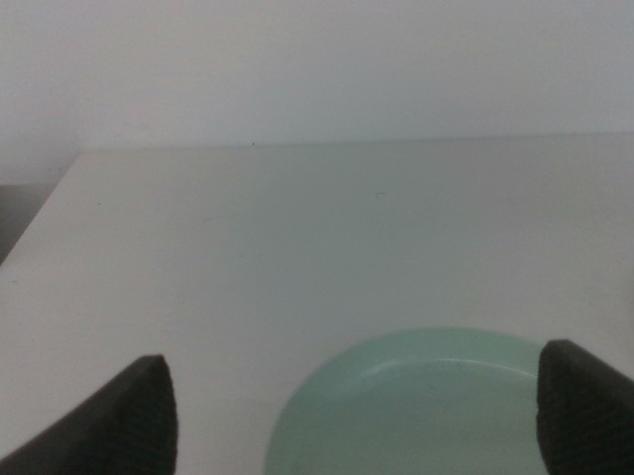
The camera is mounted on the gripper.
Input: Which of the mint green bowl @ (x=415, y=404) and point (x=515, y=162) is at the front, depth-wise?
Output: The mint green bowl @ (x=415, y=404).
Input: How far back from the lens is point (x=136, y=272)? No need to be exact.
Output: About 17 inches.
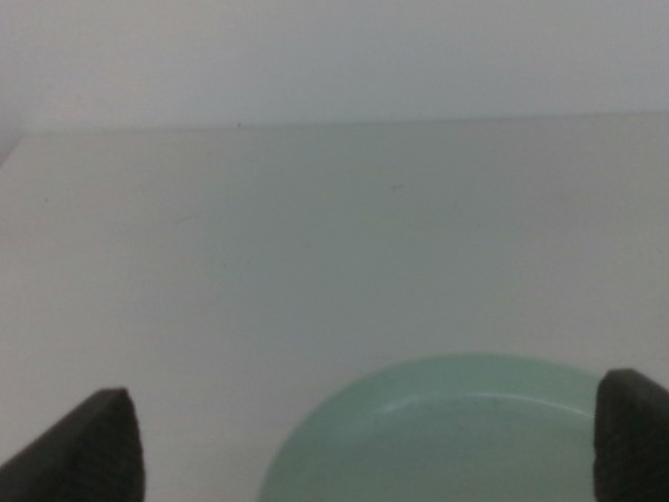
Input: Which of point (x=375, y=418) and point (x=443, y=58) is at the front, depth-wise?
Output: Point (x=375, y=418).
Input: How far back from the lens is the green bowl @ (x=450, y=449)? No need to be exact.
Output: About 12 inches.
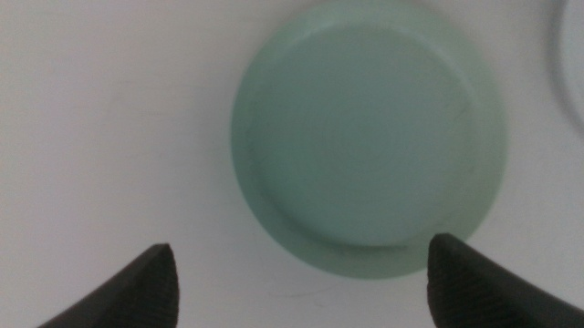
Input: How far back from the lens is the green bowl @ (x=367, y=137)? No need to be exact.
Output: About 11 inches.
